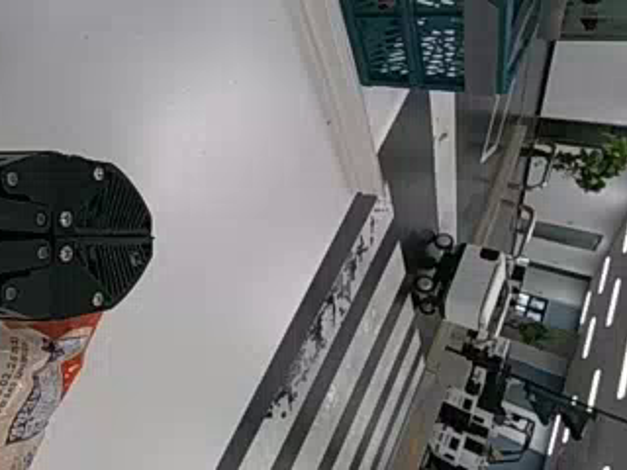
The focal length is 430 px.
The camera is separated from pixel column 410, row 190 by 3.4 meters.
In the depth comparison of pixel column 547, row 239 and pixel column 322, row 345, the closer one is pixel column 322, row 345.
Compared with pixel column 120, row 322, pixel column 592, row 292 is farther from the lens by 12.0 meters.
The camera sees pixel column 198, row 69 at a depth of 0.3 meters.
